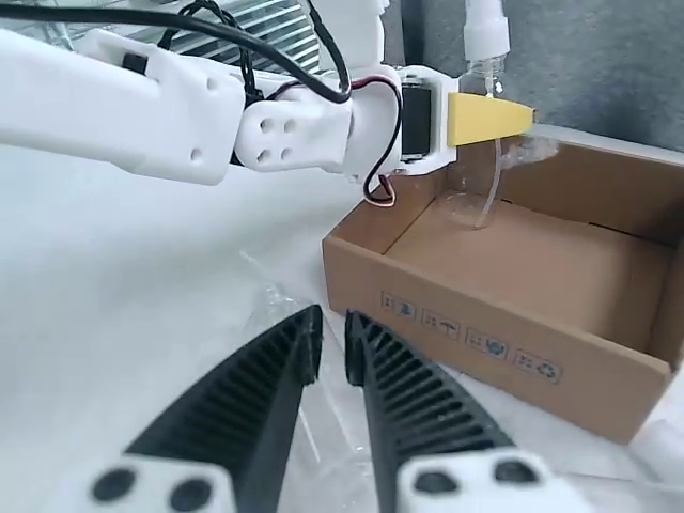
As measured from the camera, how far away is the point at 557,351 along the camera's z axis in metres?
0.192

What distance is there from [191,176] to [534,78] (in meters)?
0.339

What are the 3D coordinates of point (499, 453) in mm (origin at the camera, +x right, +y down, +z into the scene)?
(25, 34, 84)

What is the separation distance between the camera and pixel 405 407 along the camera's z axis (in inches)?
3.98

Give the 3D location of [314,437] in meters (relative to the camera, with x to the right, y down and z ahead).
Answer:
(-0.017, 0.079, 0.212)

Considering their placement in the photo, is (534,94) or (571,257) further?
(534,94)

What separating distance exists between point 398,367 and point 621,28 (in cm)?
36.1

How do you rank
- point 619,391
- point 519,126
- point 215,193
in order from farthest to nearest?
1. point 215,193
2. point 519,126
3. point 619,391

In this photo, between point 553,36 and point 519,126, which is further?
point 553,36

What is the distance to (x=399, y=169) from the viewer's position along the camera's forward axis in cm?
22.7

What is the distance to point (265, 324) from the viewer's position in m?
0.265

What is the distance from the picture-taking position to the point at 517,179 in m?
0.320

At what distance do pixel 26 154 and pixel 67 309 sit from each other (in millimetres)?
243

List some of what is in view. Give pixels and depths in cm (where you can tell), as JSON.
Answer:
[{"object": "clear plastic bottle", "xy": [472, 198]}, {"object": "open brown cardboard box", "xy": [501, 342], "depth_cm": 20.7}, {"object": "white table", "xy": [118, 310], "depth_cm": 28.0}]

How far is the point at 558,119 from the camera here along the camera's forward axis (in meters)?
0.417

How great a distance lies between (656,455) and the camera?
0.195 meters

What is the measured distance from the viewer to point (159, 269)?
0.307m
